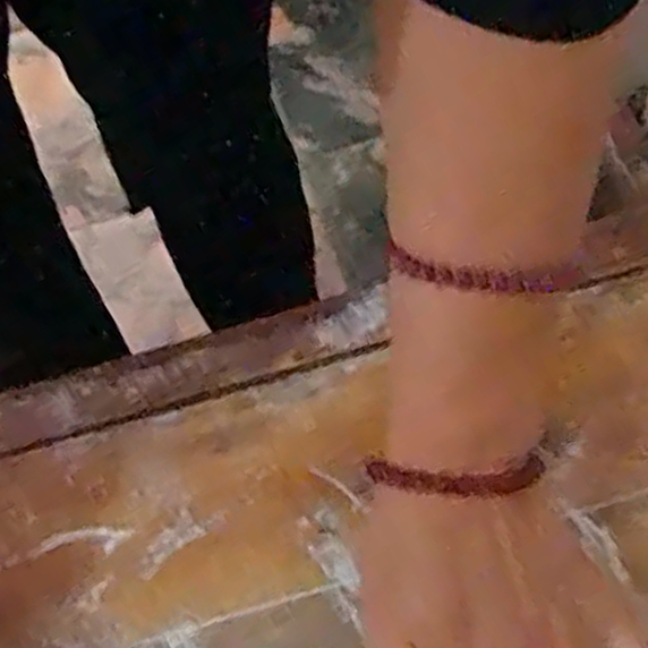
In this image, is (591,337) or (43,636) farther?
(591,337)

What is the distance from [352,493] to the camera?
39.0 centimetres

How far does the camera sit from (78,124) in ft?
3.968

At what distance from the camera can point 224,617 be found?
0.369 meters

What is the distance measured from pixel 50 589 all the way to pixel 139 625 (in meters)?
0.045

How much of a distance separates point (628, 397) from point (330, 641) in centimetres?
17.8

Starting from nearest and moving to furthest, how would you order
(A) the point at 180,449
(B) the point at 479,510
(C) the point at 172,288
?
(B) the point at 479,510
(A) the point at 180,449
(C) the point at 172,288

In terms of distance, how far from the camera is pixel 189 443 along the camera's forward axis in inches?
16.30

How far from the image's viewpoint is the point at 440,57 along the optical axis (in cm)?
27.4

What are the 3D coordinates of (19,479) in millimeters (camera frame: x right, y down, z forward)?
(-144, 74, 412)

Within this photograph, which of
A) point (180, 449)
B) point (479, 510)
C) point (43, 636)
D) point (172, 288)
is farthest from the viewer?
point (172, 288)

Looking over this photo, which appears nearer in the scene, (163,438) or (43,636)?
(43,636)

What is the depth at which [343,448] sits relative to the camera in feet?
1.320

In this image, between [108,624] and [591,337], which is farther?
[591,337]

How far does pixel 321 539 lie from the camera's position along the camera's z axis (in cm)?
38.2

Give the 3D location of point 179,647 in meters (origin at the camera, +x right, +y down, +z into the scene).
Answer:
(-0.063, 0.140, 0.365)

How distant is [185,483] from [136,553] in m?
0.039

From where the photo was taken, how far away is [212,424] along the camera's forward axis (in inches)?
16.50

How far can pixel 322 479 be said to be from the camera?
15.58 inches

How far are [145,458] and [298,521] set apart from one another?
0.080m

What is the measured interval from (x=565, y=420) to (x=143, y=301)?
88.4 centimetres

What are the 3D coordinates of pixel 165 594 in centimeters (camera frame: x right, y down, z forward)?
(-7.0, 11.9, 37.6)
